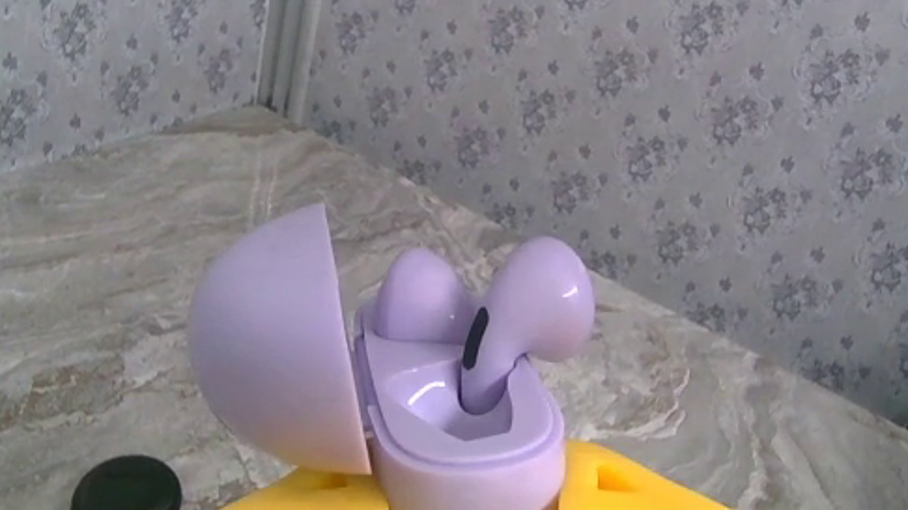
Moving the earbud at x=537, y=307 so it sits at the black round disc: farther from the camera, or closer to the camera?
Farther.
Is the lavender plastic charging case at x=471, y=481 farther from or closer to the camera than the black round disc? State which.
Closer.
From this view, does the earbud appear narrower than 24 millimeters? (Y/N)
Y.
With respect to the image's vertical axis, is the earbud displaced down or up from the lavender plastic charging case at x=471, y=481?
Up.
To get to the lavender plastic charging case at x=471, y=481, must the black round disc move right or left in the picture?
Right.
